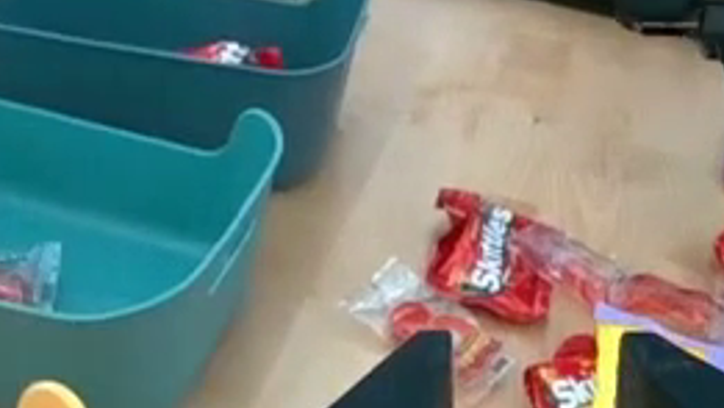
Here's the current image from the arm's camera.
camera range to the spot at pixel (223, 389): 37.3 cm
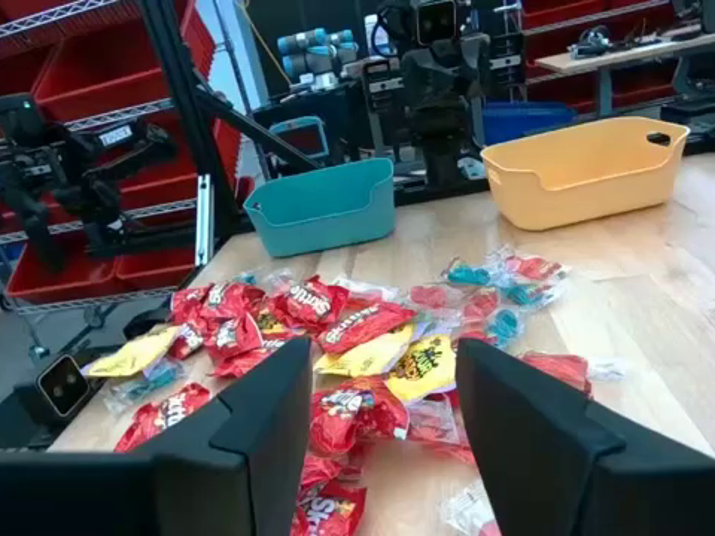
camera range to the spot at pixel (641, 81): 293.8 cm
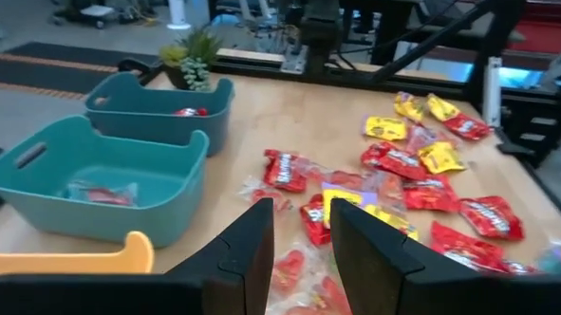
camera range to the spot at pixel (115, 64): 293.6 cm
